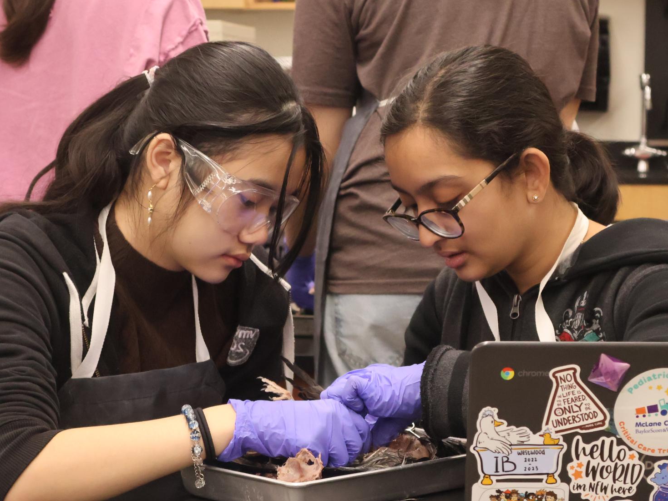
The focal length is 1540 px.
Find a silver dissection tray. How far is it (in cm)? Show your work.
Pixel: (327, 488)
Opposite edges: (188, 490), (461, 479)
Apparent size = sqrt((461 - 188)^2 + (490 - 479)^2) = 273 px
Actual size ≈ 33.2 cm
Distance = focal length * actual size / apparent size = 1540 * 33.2 / 273 = 187.3 cm
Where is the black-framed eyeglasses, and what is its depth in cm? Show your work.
Pixel: (439, 215)
Opposite edges: (400, 232), (516, 155)
Apparent size = sqrt((516 - 400)^2 + (232 - 155)^2) = 139 px
Actual size ≈ 19.6 cm
Distance = focal length * actual size / apparent size = 1540 * 19.6 / 139 = 217.2 cm
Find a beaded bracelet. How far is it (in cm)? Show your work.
Pixel: (195, 444)
Opposite edges: (189, 405), (201, 487)
Apparent size = sqrt((201 - 189)^2 + (487 - 405)^2) = 83 px
Actual size ≈ 10.3 cm
Distance = focal length * actual size / apparent size = 1540 * 10.3 / 83 = 191.1 cm
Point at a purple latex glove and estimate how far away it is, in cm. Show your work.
Pixel: (299, 429)
Opposite edges: (235, 426), (370, 433)
Apparent size = sqrt((370 - 235)^2 + (433 - 426)^2) = 135 px
Actual size ≈ 17.1 cm
Distance = focal length * actual size / apparent size = 1540 * 17.1 / 135 = 195.1 cm
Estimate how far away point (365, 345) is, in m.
2.642
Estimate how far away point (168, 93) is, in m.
2.209
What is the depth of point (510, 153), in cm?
215.7
